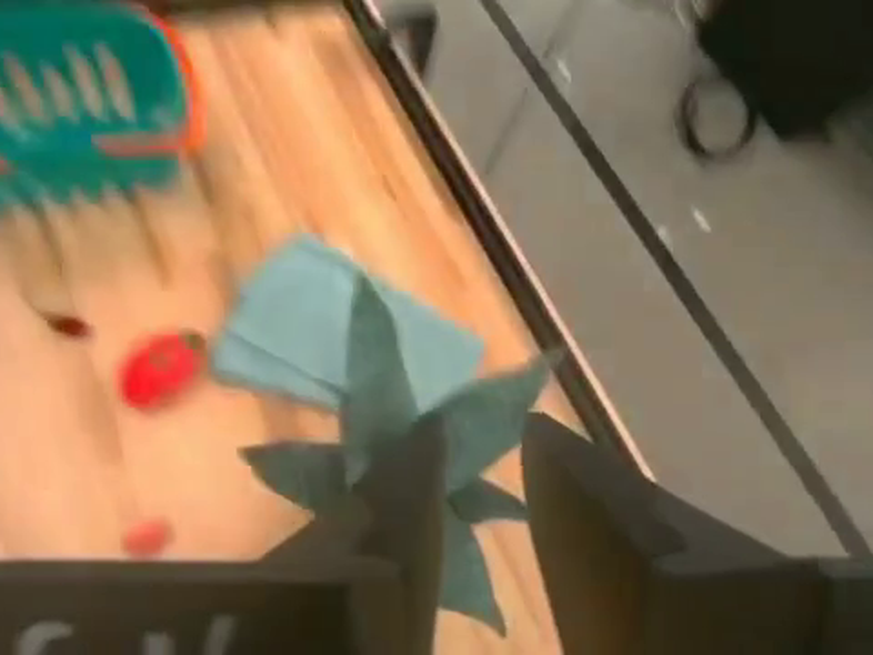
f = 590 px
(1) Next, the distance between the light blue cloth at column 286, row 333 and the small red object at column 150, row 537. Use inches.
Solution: approx. 7.6 in
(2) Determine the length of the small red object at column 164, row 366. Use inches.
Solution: approx. 3.0 in
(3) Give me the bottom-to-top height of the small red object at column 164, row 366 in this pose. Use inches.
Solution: approx. 1.5 in
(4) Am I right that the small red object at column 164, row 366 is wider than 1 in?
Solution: yep
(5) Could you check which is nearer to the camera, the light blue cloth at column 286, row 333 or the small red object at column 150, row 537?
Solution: the small red object
